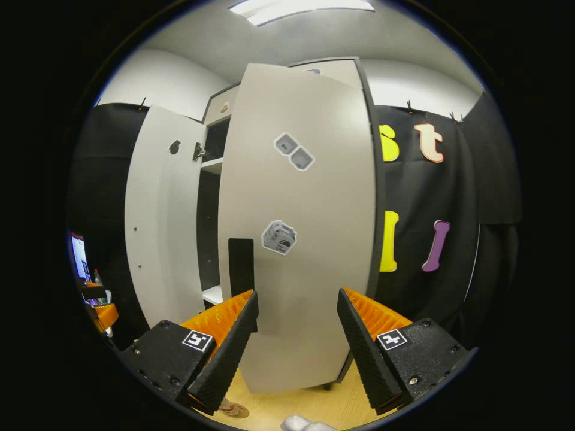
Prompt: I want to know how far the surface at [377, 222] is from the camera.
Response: 299mm

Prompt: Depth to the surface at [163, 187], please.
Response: 413mm

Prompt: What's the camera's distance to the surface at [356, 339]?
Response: 84mm

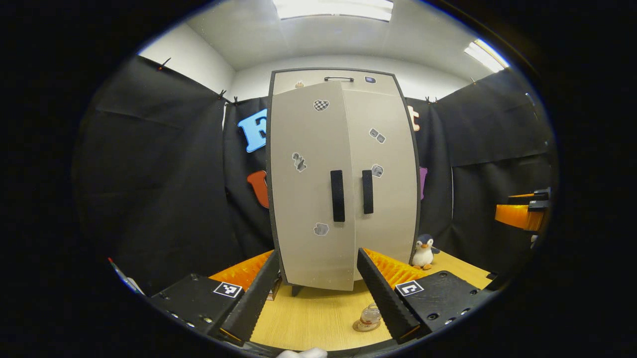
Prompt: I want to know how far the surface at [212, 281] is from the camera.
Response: 60mm

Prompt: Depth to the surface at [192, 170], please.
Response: 699mm

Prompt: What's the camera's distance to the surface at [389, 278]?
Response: 80mm

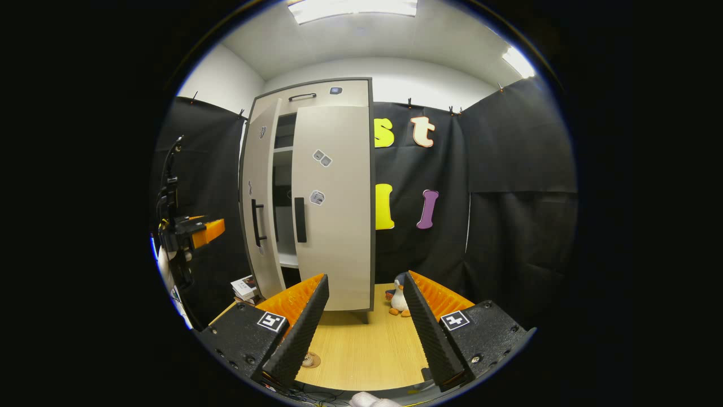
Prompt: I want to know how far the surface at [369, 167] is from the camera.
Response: 508mm

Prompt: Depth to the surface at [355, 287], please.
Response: 552mm

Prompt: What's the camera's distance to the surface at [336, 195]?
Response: 492mm

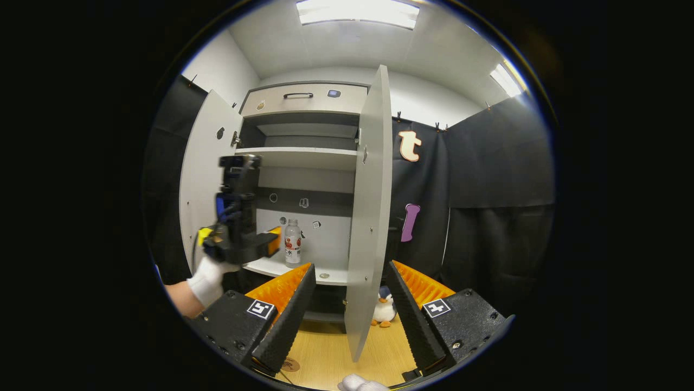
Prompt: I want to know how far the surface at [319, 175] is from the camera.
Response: 705mm

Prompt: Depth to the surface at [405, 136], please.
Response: 1158mm

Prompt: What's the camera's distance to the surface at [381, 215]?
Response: 225mm

